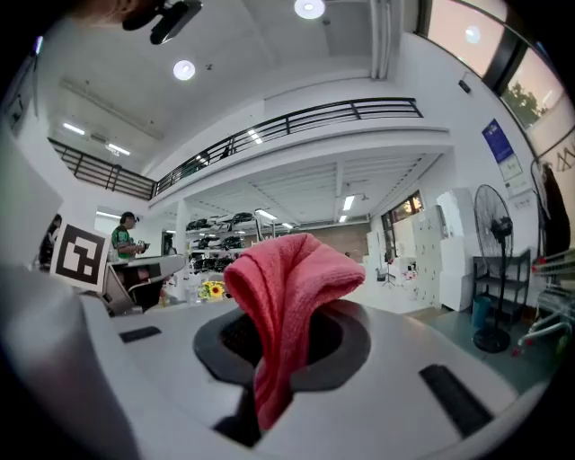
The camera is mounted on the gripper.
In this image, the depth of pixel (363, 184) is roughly 334 centimeters.
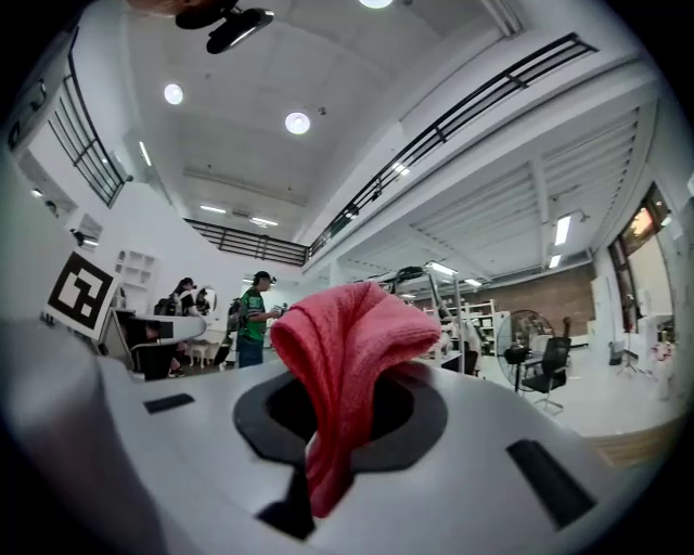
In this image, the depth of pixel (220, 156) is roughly 388 centimeters.
